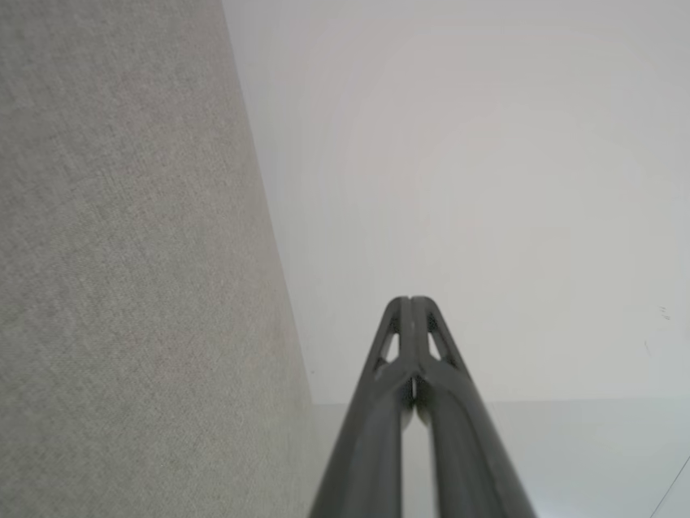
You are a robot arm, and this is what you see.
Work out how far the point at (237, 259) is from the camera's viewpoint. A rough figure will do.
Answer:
35 centimeters
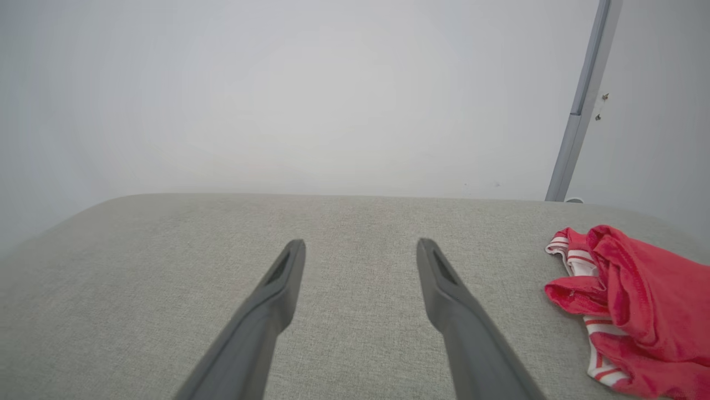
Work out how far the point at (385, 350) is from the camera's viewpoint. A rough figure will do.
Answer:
22 centimeters
